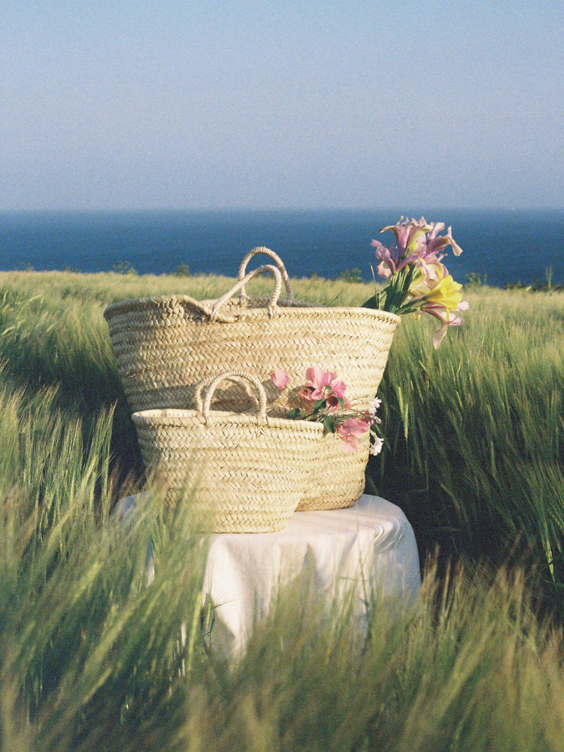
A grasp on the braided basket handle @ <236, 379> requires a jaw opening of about 0.11 metres.
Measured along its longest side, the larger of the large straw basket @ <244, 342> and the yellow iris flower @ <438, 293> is the large straw basket.
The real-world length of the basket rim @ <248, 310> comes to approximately 0.49 metres.
